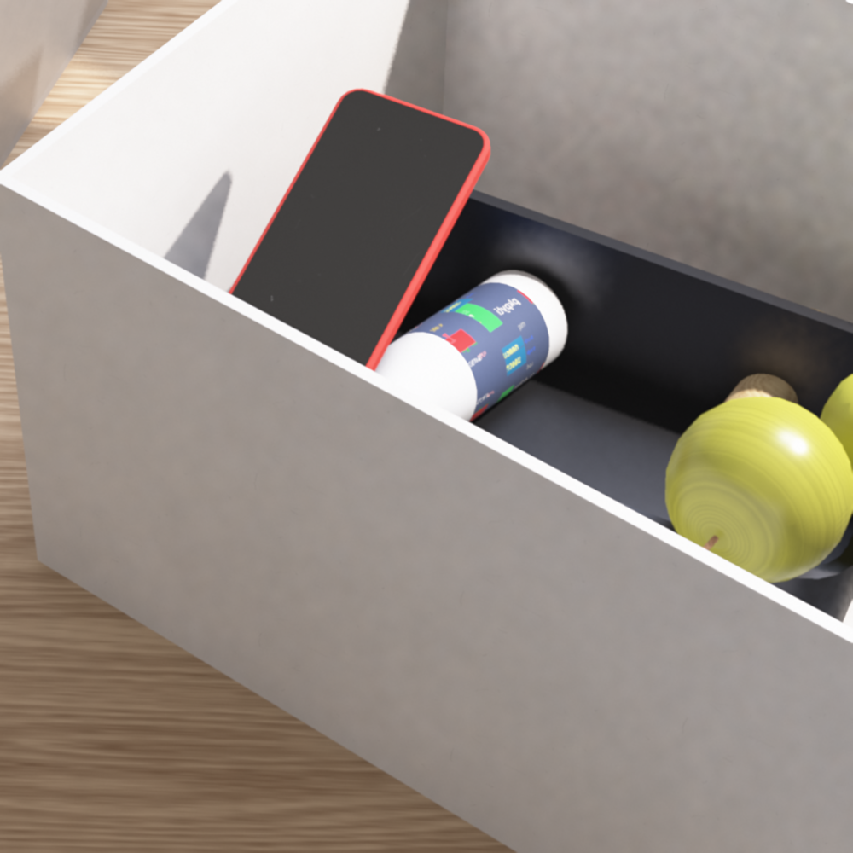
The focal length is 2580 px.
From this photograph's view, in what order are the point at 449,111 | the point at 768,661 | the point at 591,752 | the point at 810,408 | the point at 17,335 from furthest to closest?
the point at 449,111, the point at 810,408, the point at 17,335, the point at 591,752, the point at 768,661

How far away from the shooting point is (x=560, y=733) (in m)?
0.957

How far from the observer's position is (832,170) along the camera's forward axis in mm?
1118

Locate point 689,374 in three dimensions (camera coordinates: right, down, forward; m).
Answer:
(0.116, -0.023, 1.135)

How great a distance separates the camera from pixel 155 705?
1072mm

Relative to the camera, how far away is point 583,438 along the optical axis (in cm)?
112.5

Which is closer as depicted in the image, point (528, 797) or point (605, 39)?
point (528, 797)

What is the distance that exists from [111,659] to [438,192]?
0.794 ft

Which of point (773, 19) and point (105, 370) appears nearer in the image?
point (105, 370)

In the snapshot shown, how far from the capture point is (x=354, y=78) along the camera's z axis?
1157mm

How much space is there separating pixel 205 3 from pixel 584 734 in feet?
1.953

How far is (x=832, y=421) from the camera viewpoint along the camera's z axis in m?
0.979

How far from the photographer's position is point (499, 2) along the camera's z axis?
1.179 meters

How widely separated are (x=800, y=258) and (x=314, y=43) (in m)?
0.240

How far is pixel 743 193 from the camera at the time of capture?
115.8cm

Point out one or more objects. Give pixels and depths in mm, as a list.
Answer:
- phone (362, 223): 1038 mm

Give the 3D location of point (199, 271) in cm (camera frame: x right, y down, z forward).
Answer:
(-9.9, -6.7, 111.9)

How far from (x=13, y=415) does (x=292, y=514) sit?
0.251 metres
